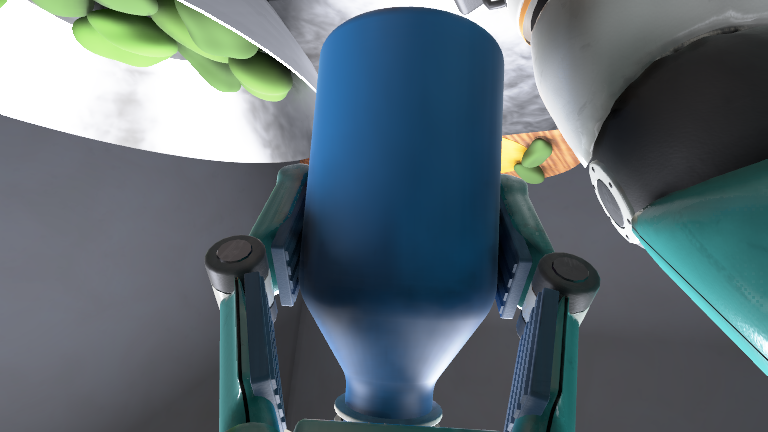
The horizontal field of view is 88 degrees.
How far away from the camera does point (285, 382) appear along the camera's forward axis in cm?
328.3

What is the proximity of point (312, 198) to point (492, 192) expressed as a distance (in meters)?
0.050

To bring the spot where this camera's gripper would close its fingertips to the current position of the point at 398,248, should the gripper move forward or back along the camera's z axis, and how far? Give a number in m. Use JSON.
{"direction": "back", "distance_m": 0.042}

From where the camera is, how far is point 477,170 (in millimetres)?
103

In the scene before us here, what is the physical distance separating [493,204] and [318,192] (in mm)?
48

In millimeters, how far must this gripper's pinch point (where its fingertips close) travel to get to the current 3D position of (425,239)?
42

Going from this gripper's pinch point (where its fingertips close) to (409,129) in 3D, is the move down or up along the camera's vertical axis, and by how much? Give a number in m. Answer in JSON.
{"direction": "up", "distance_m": 0.022}

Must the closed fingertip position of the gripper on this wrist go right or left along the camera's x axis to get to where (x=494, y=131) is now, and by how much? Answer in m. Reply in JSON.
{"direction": "right", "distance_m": 0.025}

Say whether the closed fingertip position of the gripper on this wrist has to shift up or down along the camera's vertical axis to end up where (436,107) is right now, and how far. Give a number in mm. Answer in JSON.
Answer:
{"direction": "up", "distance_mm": 28}

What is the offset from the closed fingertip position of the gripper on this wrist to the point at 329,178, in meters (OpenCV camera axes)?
(-0.020, -0.010, -0.032)

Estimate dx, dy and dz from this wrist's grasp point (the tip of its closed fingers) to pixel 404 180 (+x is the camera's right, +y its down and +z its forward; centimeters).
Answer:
(-0.1, -0.9, -4.0)

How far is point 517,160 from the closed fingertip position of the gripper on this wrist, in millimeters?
1573

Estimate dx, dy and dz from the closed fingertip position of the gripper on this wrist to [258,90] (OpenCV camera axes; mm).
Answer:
(-236, -231, 591)

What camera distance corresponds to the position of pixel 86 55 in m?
0.873

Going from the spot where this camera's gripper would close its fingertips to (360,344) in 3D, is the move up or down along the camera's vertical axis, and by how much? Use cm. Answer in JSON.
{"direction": "down", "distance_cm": 3.3}

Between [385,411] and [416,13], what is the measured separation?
10.5 cm

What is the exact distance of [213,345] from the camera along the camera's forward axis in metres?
2.771

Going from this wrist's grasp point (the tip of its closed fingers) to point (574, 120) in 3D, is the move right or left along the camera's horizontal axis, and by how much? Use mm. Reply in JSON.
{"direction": "right", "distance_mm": 57}

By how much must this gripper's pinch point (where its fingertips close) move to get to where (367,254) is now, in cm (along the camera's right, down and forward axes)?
(-0.9, 0.9, -4.1)

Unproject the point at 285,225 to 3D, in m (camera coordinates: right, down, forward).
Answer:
(-0.028, 0.003, 0.111)
